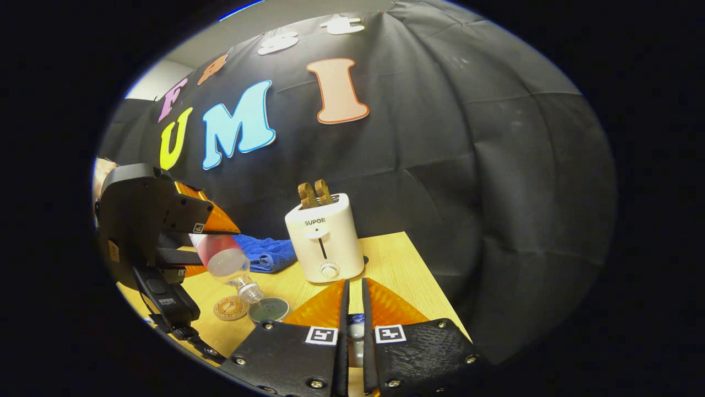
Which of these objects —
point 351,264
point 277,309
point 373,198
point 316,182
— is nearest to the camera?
point 277,309

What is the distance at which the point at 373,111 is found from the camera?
47.5 centimetres

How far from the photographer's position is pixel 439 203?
46.0cm

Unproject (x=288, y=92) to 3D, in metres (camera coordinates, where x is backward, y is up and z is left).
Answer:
(-0.443, 0.414, 0.212)

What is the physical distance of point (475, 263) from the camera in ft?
1.285

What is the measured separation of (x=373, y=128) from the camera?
19.04 inches

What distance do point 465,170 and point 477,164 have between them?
4.1 centimetres

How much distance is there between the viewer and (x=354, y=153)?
0.497 m

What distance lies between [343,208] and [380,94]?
1.477 feet

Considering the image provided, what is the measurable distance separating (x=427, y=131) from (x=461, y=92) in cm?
17.5

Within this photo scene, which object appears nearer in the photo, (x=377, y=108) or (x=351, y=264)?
(x=351, y=264)

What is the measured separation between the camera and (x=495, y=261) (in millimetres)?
306

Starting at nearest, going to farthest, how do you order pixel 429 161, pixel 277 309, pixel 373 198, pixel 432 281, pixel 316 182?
pixel 277 309
pixel 432 281
pixel 316 182
pixel 429 161
pixel 373 198

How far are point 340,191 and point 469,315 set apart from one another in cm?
63.6

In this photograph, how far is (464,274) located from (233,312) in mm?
598

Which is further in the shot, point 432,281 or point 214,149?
point 214,149

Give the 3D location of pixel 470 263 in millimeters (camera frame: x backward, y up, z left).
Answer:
(-410, -201, -346)

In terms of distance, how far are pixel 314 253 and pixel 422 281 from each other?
195 millimetres

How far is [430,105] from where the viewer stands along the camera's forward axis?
407 millimetres

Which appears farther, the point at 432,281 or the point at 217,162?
the point at 217,162

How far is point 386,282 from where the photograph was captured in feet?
0.930

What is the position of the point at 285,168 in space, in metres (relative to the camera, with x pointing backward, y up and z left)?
(-0.496, 0.120, 0.202)

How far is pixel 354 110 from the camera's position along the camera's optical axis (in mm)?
474
